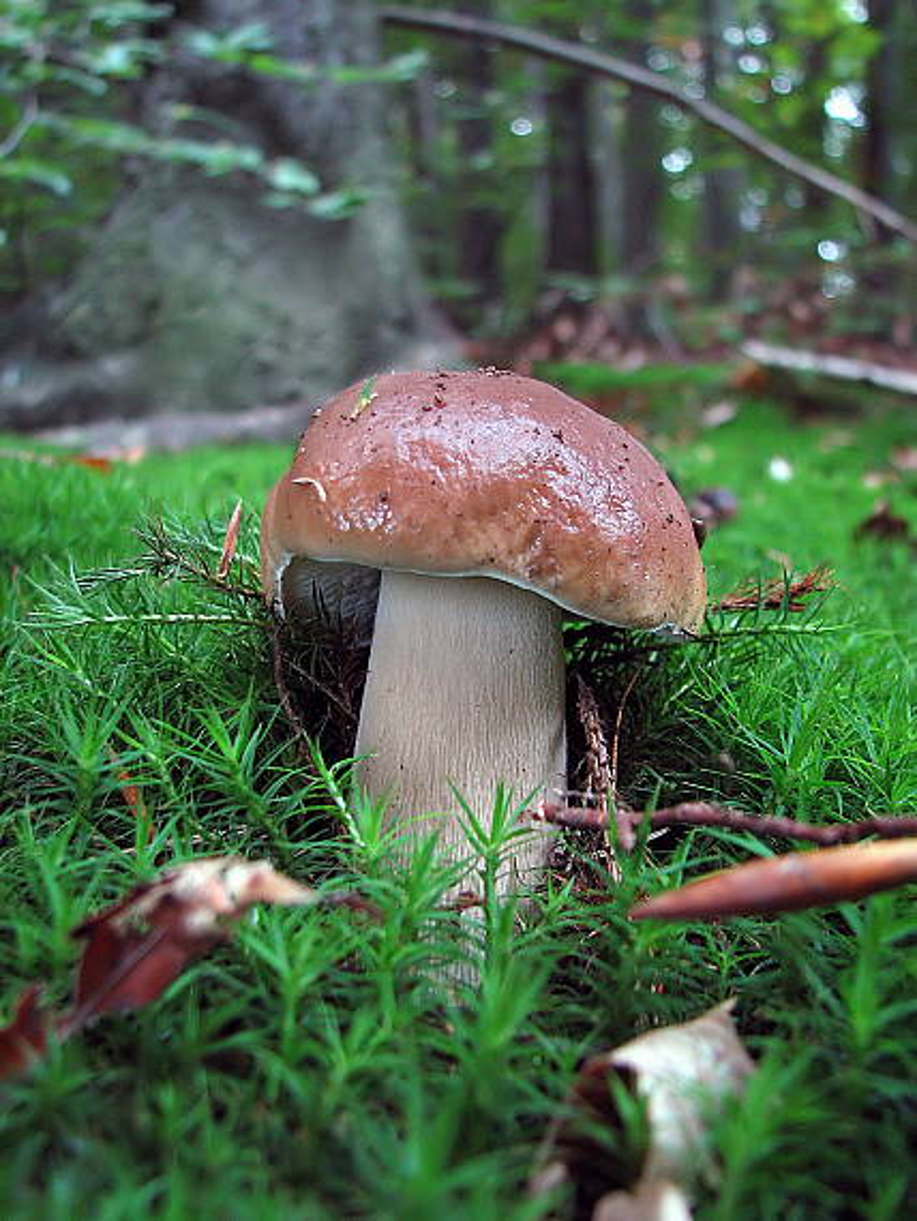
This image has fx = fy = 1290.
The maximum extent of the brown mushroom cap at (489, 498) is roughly 9.4 cm.
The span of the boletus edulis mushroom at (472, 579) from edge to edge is 10.4 cm.
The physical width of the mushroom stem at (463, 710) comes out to 5.1 cm.
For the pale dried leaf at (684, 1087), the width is 3.3 cm.
